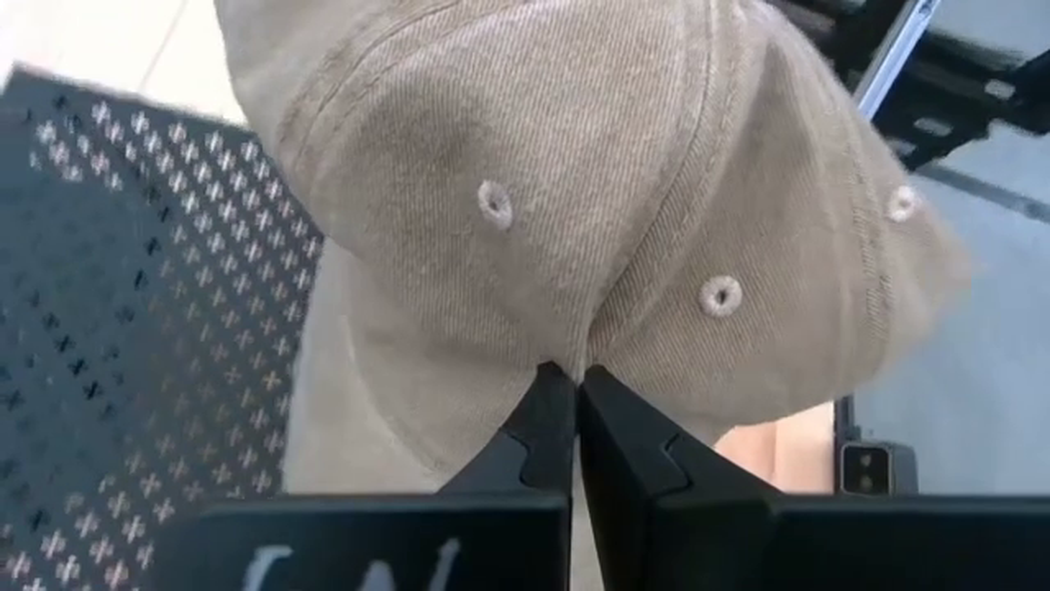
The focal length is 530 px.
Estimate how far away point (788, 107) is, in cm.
10.5
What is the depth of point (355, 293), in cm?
12.2
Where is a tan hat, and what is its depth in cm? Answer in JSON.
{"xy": [596, 178], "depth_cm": 9.4}
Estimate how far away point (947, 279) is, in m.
0.117
